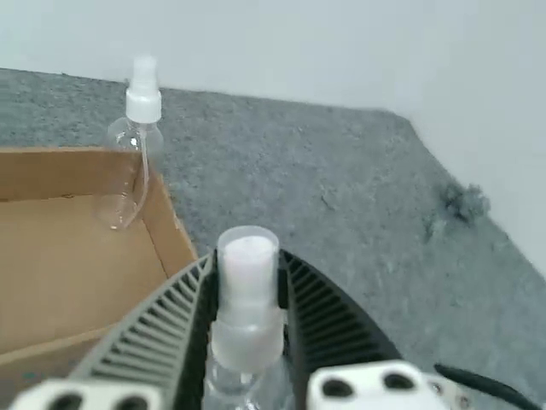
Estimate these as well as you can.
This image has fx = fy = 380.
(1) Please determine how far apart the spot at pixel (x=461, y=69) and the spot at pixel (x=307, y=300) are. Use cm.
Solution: 74.8 centimetres.
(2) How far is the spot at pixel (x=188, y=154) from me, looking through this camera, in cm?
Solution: 48.4 centimetres.
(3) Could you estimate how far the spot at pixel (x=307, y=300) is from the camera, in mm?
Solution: 108 millimetres.
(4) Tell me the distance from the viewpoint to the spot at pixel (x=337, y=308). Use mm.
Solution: 101 millimetres.
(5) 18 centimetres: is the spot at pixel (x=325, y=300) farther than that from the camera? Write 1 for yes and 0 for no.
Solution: 0
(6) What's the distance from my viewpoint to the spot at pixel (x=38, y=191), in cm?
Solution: 35.7 centimetres.
